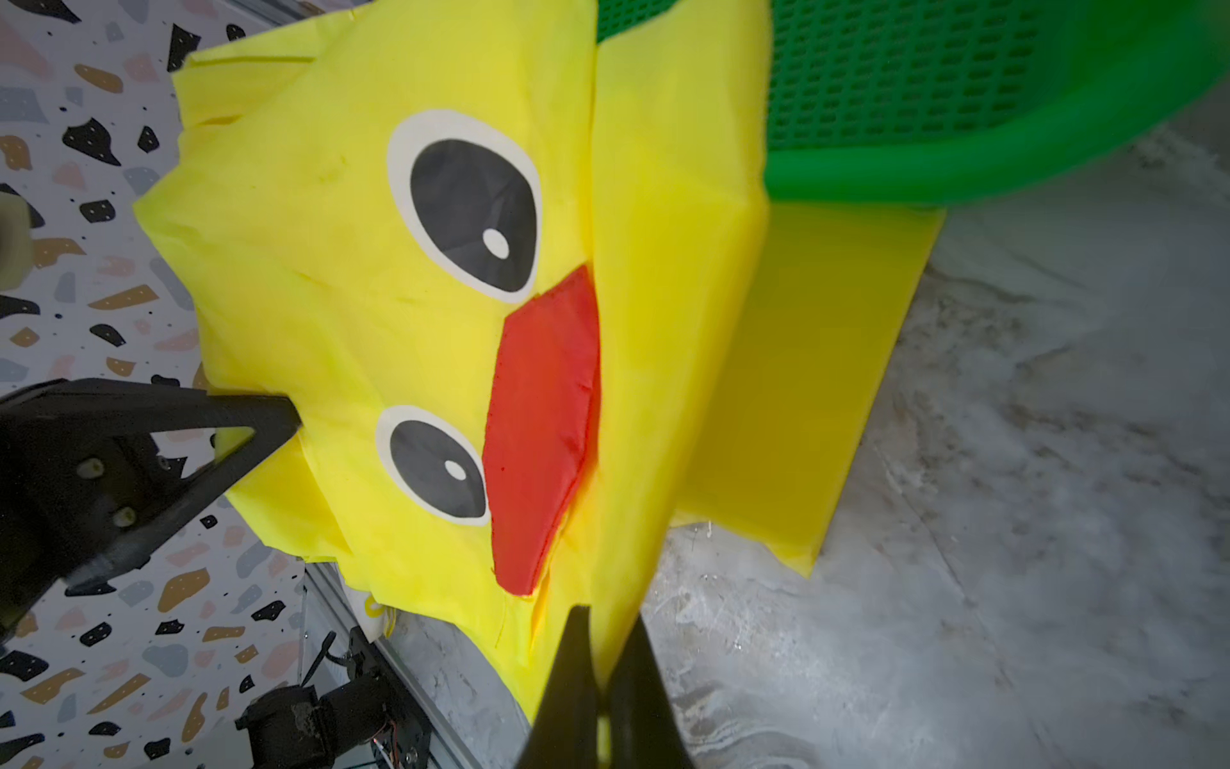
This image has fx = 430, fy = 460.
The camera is 25.1 centimeters above the work surface.
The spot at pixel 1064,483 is 0.0 centimeters above the work surface.
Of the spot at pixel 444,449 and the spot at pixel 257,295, the spot at pixel 444,449 is lower.
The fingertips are 17.6 centimeters off the work surface.
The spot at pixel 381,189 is 19.2 centimeters above the work surface.
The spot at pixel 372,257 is 18.9 centimeters above the work surface.
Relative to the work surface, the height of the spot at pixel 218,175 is 22.1 centimeters.
